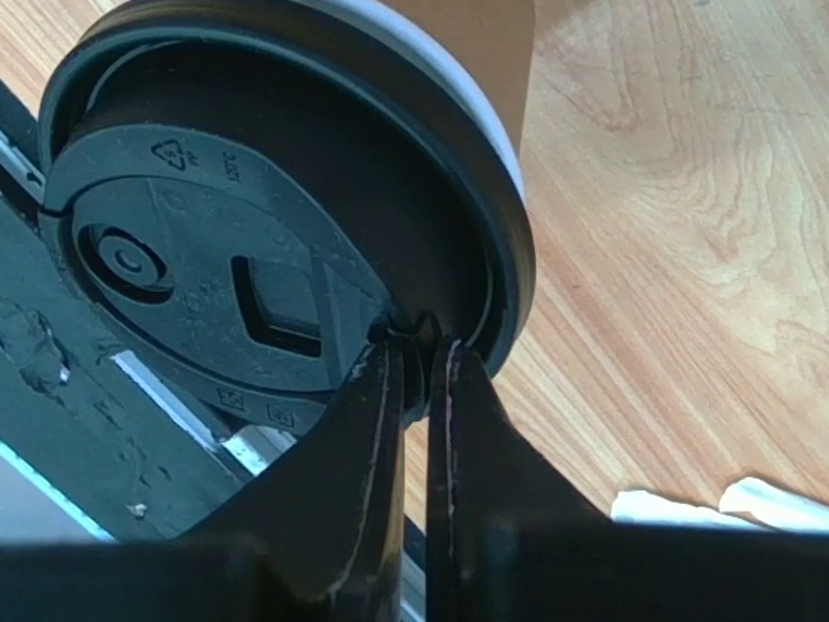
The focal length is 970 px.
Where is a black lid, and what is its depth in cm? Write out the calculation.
Pixel: (281, 222)
Endpoints: (121, 8), (380, 332)
Apparent span = sqrt((380 - 121)^2 + (332 - 8)^2) = 415 px
Physical span ≈ 6.2 cm
Distance from the camera = focal length * physical span / apparent span = 970 * 6.2 / 415 = 14.5 cm
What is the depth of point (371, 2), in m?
0.15
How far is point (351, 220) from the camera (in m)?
0.13
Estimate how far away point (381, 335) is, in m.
0.14
